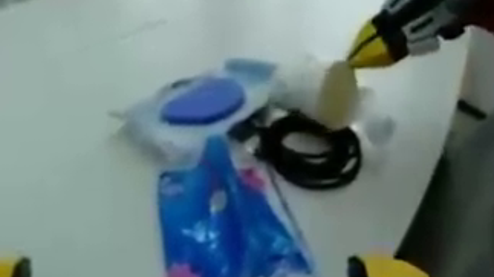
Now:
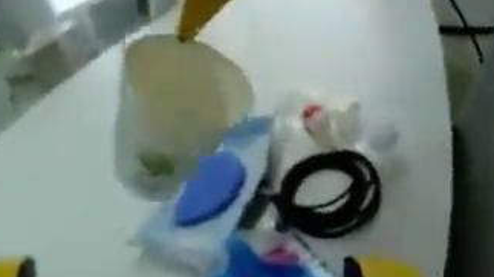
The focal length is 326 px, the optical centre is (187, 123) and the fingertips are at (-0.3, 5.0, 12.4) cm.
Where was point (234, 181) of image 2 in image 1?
[231, 103]
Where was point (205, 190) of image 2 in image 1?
[201, 100]
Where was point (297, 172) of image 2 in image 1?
[290, 122]
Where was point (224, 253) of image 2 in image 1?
[197, 153]
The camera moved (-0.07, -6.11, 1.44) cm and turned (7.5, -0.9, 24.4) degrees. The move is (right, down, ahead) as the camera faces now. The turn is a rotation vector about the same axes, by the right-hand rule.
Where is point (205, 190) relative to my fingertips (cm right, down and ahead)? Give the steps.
Match in image 1: (201, 100)
Lens distortion: small
Corrected for the turn = (201, 100) rotated by (-7.5, 0.9, -24.4) degrees = (204, 137)
Shift in y = 137 - 190 = -53 px
Pixels from centre = 137 - 123 = 14 px
Depth = (focal length * move down - pixels from centre * move ahead) / shift = (326 * (-6.11) - 14 * 1.44) / (-53) = (-1991.86 - 20.16) / (-53) = -2012.02 / (-53) = 38.0 cm
Right of the camera = (x - centre x) * depth / focal length = (205 - 187) * 38.0 / 326 = 2.1 cm
Down from the camera = (y - centre y) * depth / focal length = (190 - 123) * 38.0 / 326 = 7.8 cm
From the fingertips = (right, down, depth) - fingertips = (2.1, 7.8, 38.0) - (-0.3, 5.0, 12.4) = (2.4, 2.8, 25.6) cm
Would closing now pinch that exact spot? no
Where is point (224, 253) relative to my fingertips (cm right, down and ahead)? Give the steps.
Match in image 1: (197, 153)
Lens distortion: too large to triangulate
Depth ≈ 28.2 cm
Right of the camera ≈ 3.4 cm
Down from the camera ≈ 11.9 cm
From the fingertips = (right, down, depth) - fingertips = (3.4, 11.9, 28.2) - (-0.3, 5.0, 12.4) = (3.7, 6.9, 15.8) cm
Would closing now pinch that exact spot? no
